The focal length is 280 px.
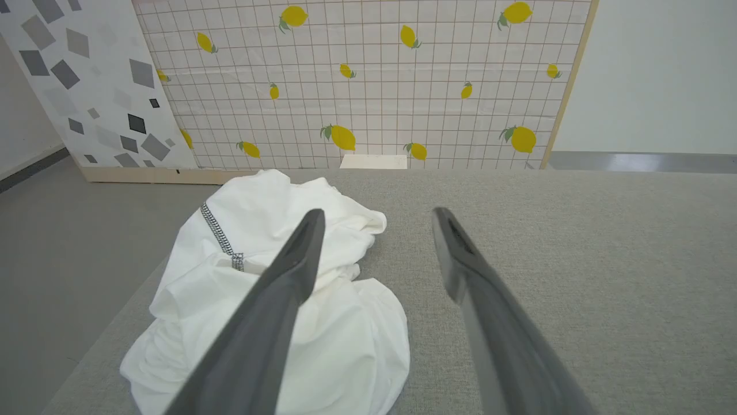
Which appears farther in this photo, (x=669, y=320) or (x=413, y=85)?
(x=413, y=85)

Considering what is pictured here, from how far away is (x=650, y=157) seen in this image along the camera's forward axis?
3.544 feet

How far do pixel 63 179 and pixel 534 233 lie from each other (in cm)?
180.9

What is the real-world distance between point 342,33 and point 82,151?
3.695ft

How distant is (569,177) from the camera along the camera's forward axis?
1.369 feet

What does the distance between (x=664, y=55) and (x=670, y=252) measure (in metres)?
1.039

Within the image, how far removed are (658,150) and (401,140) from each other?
3.405ft

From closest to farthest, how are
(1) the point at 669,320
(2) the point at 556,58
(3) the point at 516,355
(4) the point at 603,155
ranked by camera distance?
(3) the point at 516,355 → (1) the point at 669,320 → (2) the point at 556,58 → (4) the point at 603,155

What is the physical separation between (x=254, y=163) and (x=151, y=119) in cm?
37.7

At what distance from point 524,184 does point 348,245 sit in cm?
29.6

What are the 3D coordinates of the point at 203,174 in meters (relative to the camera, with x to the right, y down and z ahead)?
(-0.634, -0.085, 1.096)

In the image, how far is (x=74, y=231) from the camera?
3.070 ft

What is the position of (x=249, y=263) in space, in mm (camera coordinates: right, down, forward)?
(-100, 57, 241)

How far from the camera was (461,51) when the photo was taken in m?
0.782

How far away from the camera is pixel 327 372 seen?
0.164 m

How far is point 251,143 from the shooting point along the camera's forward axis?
1000 millimetres

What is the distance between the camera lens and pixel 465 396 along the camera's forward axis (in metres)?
0.189

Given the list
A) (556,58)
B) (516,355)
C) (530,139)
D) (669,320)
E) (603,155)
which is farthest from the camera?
(603,155)

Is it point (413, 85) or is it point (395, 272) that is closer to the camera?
point (395, 272)

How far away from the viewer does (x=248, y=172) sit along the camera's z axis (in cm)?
104.6

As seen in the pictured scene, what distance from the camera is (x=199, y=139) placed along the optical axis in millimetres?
1006

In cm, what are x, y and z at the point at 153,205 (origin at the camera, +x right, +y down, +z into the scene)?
(-79.1, 3.2, 103.6)

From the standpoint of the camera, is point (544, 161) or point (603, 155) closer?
point (544, 161)
